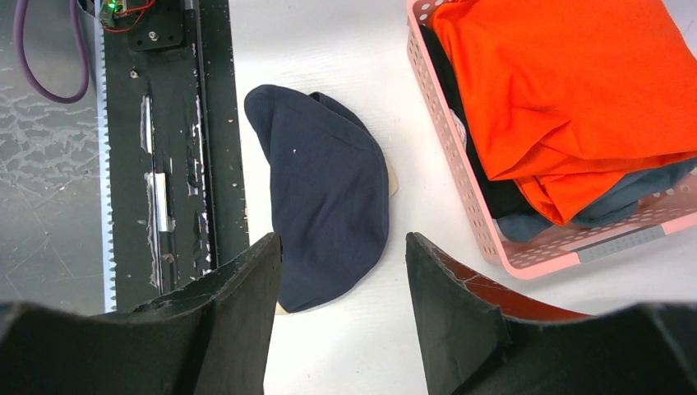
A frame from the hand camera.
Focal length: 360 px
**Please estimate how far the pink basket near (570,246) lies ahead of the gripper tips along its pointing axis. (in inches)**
~3.7 inches

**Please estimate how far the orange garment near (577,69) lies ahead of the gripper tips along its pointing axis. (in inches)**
~7.9 inches

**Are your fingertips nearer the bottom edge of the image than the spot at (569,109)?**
yes

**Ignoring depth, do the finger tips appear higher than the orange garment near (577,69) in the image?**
no

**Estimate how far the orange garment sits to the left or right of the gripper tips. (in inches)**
8.0 inches to the right

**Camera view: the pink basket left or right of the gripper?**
right

